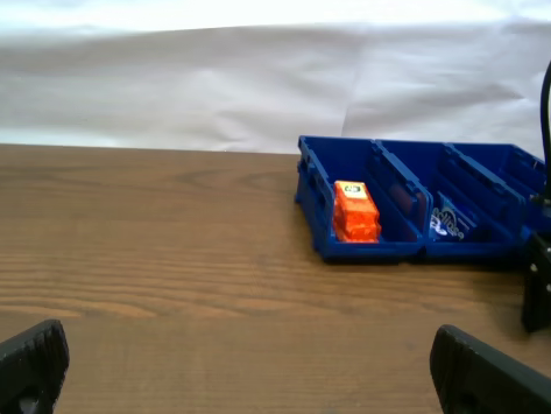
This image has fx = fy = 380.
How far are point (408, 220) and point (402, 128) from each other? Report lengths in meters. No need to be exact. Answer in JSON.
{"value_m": 0.29}
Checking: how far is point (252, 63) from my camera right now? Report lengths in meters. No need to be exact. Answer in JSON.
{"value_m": 0.55}
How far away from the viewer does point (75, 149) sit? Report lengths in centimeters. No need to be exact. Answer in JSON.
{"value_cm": 57}
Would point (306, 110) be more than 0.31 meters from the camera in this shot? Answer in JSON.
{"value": true}
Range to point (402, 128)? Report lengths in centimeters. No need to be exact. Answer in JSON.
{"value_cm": 64}
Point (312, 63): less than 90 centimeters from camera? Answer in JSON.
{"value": true}
